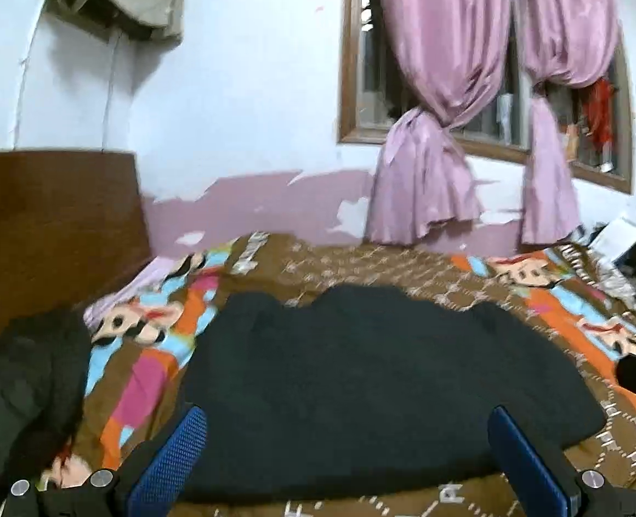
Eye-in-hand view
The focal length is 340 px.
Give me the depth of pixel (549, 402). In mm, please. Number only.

302

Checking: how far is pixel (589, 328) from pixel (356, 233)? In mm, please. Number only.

967

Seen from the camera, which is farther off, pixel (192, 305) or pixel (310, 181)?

pixel (310, 181)

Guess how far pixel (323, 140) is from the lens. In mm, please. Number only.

1327

